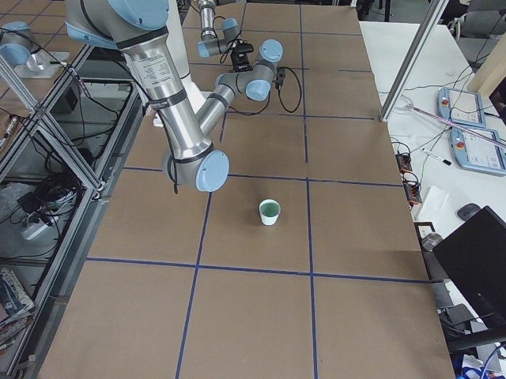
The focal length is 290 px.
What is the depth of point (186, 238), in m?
1.084
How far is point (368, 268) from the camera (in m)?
1.023
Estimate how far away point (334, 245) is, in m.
1.068
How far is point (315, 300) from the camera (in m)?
0.958
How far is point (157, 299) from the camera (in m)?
0.959
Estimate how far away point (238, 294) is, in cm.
96.9
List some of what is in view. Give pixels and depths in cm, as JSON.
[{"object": "black laptop", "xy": [473, 256], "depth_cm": 82.7}, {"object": "white power strip", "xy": [28, 230], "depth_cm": 186.9}, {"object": "white paper sheet", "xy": [432, 208], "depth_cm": 126.2}, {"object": "black computer mouse", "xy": [464, 212], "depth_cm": 123.1}]
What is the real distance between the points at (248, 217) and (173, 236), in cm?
29.0
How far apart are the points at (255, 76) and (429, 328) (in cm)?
97.5
